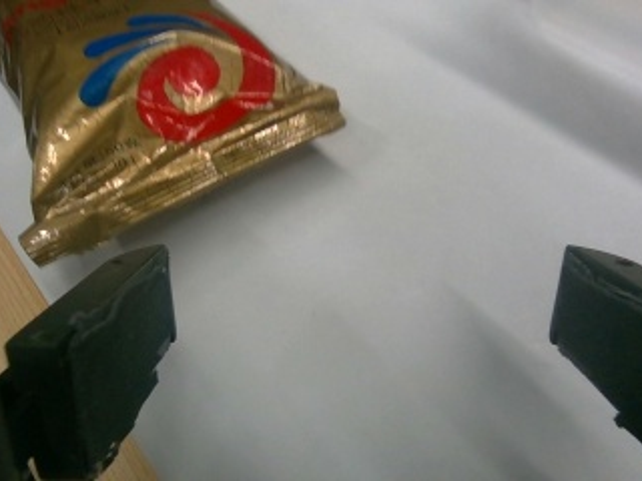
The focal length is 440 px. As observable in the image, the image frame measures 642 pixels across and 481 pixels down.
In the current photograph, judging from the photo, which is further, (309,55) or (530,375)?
(309,55)

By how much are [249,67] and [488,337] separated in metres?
0.108

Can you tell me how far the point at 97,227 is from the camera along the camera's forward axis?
0.120 meters

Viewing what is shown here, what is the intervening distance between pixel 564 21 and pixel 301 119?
4.83 inches

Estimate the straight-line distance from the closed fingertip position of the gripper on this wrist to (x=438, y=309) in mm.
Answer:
29

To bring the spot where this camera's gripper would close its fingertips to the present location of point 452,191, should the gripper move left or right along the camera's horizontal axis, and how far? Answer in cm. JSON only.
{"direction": "right", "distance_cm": 3.3}

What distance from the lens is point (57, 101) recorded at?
0.130m

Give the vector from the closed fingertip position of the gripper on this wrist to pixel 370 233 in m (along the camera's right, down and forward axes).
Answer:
(0.006, -0.011, 0.025)

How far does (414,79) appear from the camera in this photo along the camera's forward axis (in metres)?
0.167

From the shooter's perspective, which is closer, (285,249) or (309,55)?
(285,249)

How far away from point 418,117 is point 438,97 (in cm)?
1.3

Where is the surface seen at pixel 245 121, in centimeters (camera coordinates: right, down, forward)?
(-2.3, -3.6, 13.1)

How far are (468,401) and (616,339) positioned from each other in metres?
0.047

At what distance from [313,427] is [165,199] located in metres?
0.075

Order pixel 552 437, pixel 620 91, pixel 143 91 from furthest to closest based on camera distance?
pixel 620 91 → pixel 143 91 → pixel 552 437

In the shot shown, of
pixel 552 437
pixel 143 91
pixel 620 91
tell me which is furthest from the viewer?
pixel 620 91

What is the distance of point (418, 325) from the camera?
122 millimetres

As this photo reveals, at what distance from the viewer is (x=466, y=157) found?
0.148m

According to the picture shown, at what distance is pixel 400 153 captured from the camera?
15.1 cm

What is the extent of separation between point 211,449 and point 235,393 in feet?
0.049

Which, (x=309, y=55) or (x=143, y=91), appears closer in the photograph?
(x=143, y=91)

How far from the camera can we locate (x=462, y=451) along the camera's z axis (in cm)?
10.7

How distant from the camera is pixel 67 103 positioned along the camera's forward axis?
12.8 cm

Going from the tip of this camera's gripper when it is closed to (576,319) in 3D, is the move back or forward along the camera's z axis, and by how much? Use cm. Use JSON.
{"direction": "back", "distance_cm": 2.8}

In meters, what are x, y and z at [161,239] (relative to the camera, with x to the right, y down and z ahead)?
(-0.053, 0.000, 0.144)

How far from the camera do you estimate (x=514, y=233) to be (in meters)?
0.134

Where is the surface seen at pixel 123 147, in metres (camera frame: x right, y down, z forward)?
(-0.057, -0.027, 0.125)
